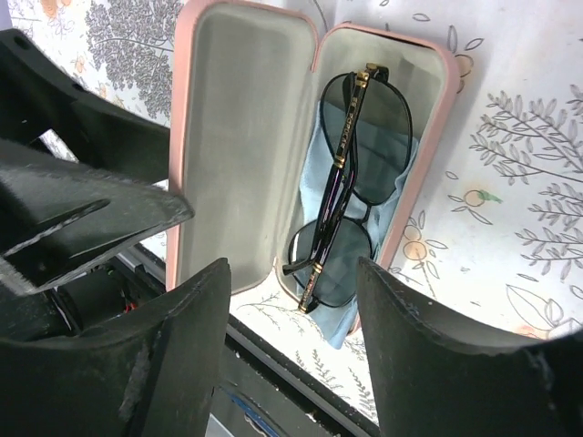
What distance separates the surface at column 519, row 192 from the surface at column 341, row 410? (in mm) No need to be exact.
204 millimeters
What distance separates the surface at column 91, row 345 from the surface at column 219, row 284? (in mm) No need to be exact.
67 millimeters
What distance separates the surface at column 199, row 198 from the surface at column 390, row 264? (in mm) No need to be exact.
110 millimeters
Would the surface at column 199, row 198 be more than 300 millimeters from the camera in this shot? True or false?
false
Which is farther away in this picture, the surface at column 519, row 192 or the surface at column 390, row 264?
the surface at column 390, row 264
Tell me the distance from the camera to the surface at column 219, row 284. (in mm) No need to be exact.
126 millimeters
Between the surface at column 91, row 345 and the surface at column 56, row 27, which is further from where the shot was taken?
the surface at column 56, row 27
